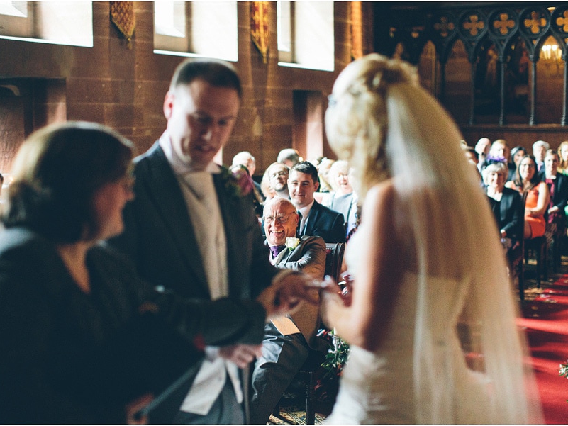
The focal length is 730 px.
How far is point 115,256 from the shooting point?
168 cm

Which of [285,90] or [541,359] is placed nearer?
[541,359]

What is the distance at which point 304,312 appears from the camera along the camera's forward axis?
13.4ft

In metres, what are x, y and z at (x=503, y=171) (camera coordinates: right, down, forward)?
(2.31, -0.43, 7.69)

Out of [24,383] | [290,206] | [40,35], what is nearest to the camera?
[24,383]

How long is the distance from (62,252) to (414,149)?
890mm

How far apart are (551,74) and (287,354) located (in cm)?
1719

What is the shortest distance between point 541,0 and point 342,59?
4060 mm

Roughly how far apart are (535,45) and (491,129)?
72.4 inches

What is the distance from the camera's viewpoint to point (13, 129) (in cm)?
784

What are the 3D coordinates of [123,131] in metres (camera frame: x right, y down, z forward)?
(-1.89, -0.96, 8.60)

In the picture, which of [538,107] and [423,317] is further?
[538,107]

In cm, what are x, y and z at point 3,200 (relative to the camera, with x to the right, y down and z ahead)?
(-57, -2, 148)

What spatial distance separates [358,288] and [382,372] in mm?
271

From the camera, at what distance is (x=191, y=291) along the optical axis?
1863 mm

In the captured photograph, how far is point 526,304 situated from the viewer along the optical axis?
7.48m

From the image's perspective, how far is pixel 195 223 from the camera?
6.33ft

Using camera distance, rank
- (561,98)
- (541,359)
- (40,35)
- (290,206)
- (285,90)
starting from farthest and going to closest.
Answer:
(561,98) → (285,90) → (40,35) → (541,359) → (290,206)

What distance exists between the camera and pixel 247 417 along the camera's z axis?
2097 millimetres

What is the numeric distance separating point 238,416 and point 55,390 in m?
0.74

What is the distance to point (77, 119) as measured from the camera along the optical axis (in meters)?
7.95

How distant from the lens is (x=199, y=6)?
33.5 ft
